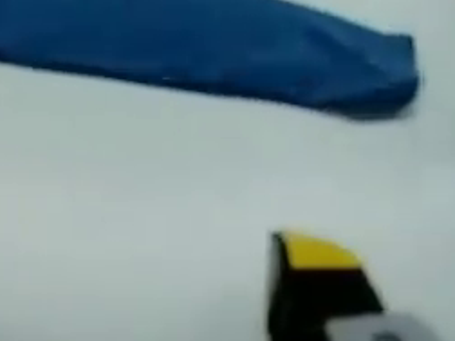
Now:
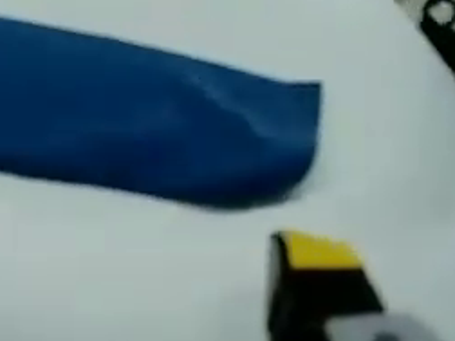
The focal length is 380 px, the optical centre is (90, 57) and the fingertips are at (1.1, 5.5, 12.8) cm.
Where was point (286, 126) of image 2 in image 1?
[391, 64]
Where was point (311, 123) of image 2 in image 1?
[410, 65]
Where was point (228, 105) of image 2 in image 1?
[346, 45]
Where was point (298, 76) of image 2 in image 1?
[392, 30]
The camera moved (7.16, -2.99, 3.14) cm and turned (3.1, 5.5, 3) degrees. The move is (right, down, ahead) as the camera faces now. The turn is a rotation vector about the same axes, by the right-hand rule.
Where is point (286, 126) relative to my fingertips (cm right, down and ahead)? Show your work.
Match in image 1: (391, 64)
Lens distortion: too large to triangulate
Estimated depth ~ 16.9 cm
Right of the camera ~ 9.8 cm
Down from the camera ~ 3.5 cm
From the fingertips = (right, down, depth) - fingertips = (9.8, 3.5, 16.9) - (1.1, 5.5, 12.8) = (8.7, -2.0, 4.1) cm
Between the fingers? no
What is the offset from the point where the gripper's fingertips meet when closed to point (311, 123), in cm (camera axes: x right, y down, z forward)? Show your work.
Match in image 1: (410, 65)
Lens distortion: too large to triangulate
Estimated depth ~ 16.7 cm
Right of the camera ~ 11.2 cm
Down from the camera ~ 3.4 cm
From the fingertips = (right, down, depth) - fingertips = (11.2, 3.4, 16.7) - (1.1, 5.5, 12.8) = (10.1, -2.1, 3.9) cm
Between the fingers? no
